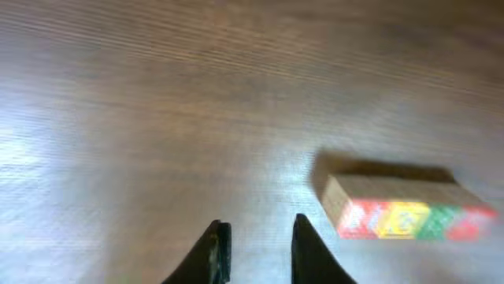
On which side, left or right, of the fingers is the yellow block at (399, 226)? Right
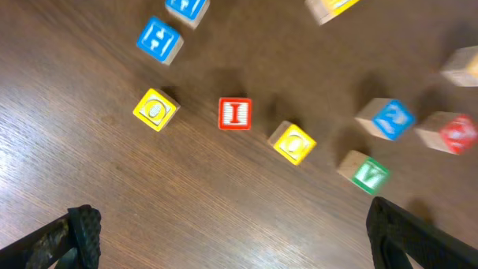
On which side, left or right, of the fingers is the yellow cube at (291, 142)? Right
